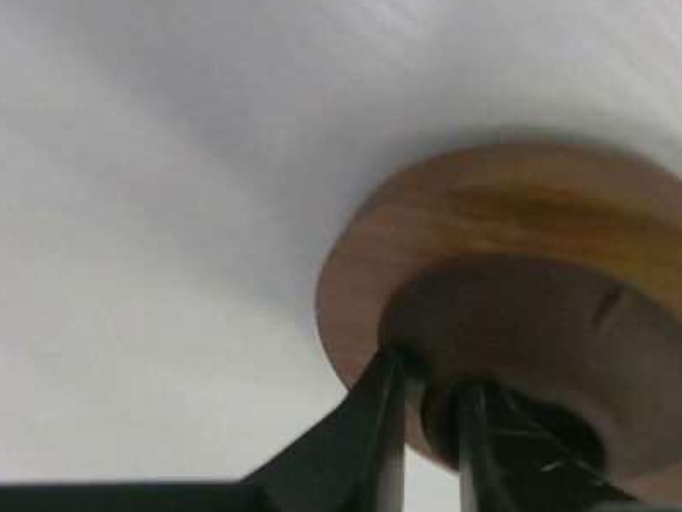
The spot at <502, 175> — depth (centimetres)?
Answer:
roughly 11.1 centimetres
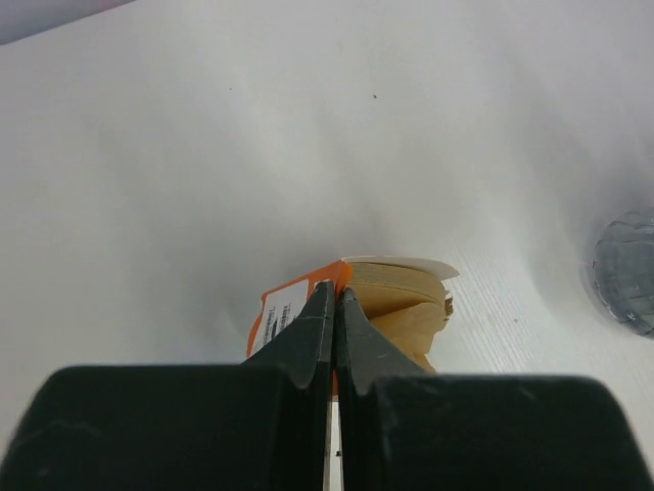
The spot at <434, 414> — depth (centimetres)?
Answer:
roughly 3.1 centimetres
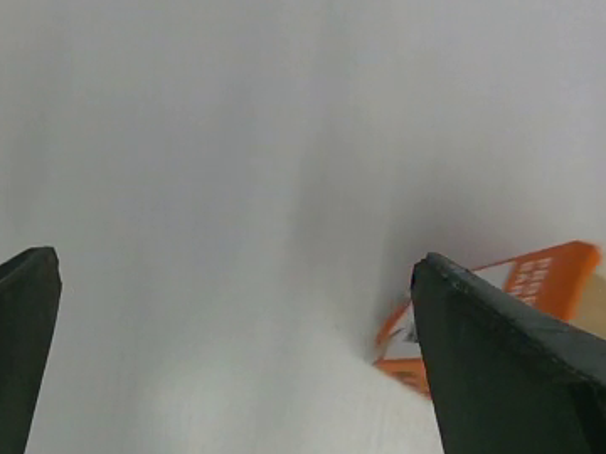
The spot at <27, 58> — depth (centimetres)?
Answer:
roughly 33.9 centimetres
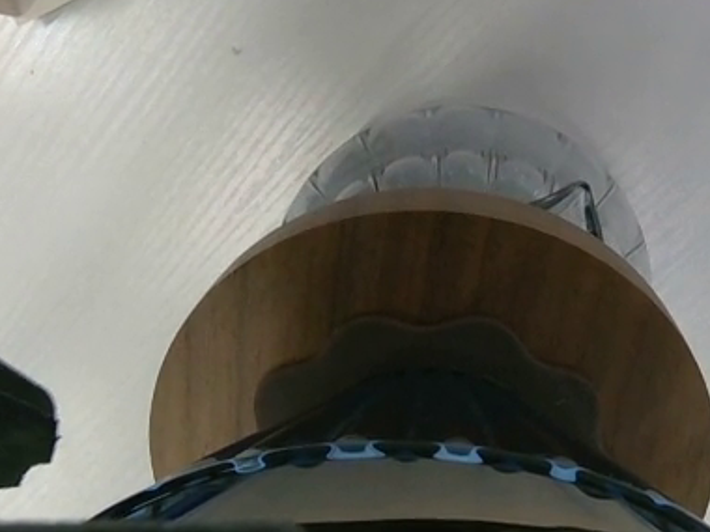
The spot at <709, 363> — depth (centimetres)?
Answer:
roughly 22.4 centimetres
